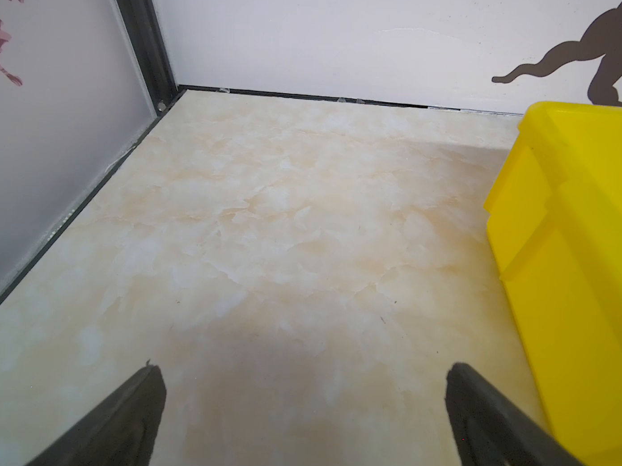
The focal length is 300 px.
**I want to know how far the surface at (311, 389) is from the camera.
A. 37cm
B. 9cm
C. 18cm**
C. 18cm

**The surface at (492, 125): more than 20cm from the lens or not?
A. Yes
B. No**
A. Yes

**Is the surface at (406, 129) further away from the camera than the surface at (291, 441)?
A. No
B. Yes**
B. Yes

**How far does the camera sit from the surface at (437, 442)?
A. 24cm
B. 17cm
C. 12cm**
B. 17cm

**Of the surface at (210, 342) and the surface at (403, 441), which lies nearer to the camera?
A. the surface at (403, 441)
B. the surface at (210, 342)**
A. the surface at (403, 441)

